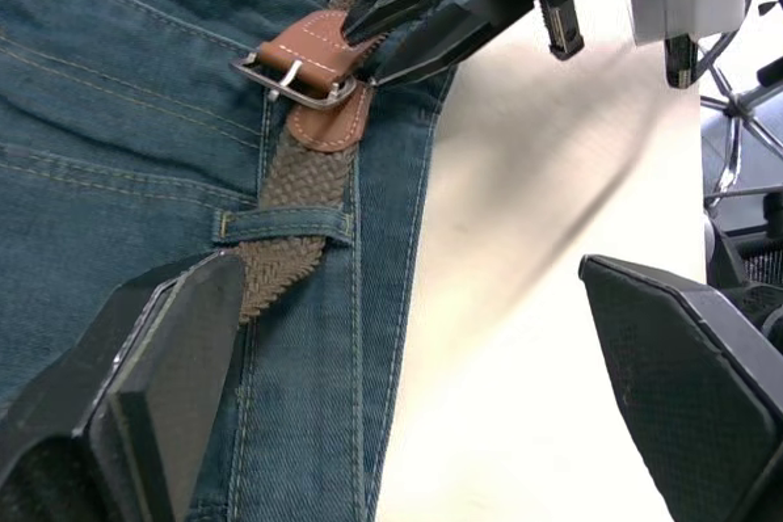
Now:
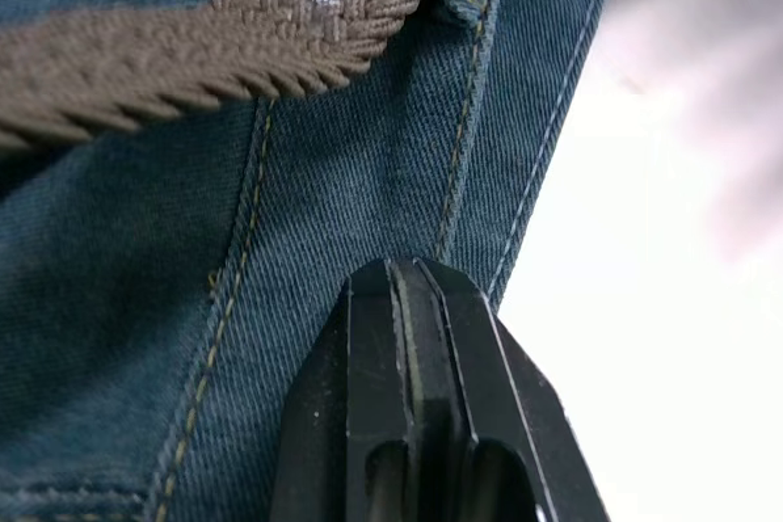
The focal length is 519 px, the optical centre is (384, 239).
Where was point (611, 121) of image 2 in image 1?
[452, 260]
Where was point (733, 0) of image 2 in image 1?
[510, 170]
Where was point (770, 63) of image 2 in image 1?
[536, 203]
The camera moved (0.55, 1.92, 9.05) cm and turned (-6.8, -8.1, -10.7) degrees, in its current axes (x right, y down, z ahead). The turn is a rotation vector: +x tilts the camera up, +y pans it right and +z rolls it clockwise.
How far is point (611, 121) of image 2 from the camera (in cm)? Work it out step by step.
In image 1: (452, 260)
Lens distortion: small
With the camera's turn undone = (452, 260) rotated by (6.8, 8.1, 10.7) degrees = (529, 218)
Disparity in y = 218 - 121 = 97 px
Pixels from centre = 218 - 239 = -21 px
Depth = (focal length * move down - pixels from centre * move ahead) / disparity = (519 * 1.92 - (-21) * 9.05) / 97 = (996.48 - (-190.05)) / 97 = 1186.53 / 97 = 12.2 cm
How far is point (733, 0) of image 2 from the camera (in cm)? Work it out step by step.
In image 1: (510, 170)
Lens distortion: too large to triangulate
Depth by eye ~ 13.9 cm
